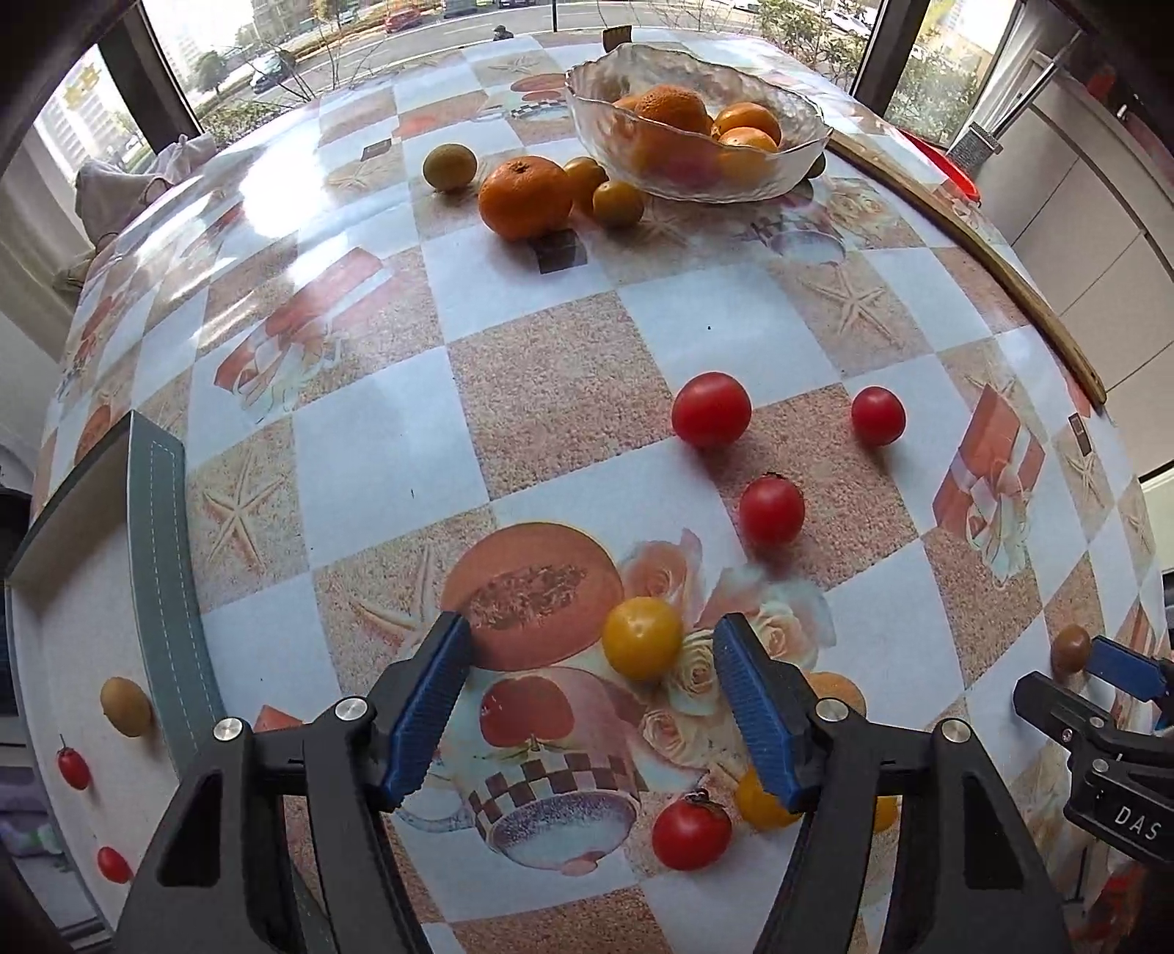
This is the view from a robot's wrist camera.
If the yellow tomato at (x=642, y=630) is nudged a bit to the left in the camera view, does the horizontal gap between it and the tan fruit at (x=450, y=166) shrink?
[A] yes
[B] no
Answer:
[A]
If a robot mixed up left and right and fetched what it thought was the left one of the yellow tomato at (x=642, y=630) and the tan fruit at (x=450, y=166) in this image, which would it bring, the yellow tomato at (x=642, y=630) or the tan fruit at (x=450, y=166)?
[A] the yellow tomato
[B] the tan fruit
Answer:
[A]
A laser rangefinder at the camera fires one pulse that strikes both the tan fruit at (x=450, y=166) and the yellow tomato at (x=642, y=630). Does the reflection off the tan fruit at (x=450, y=166) come back later?
[A] no
[B] yes
Answer:
[B]
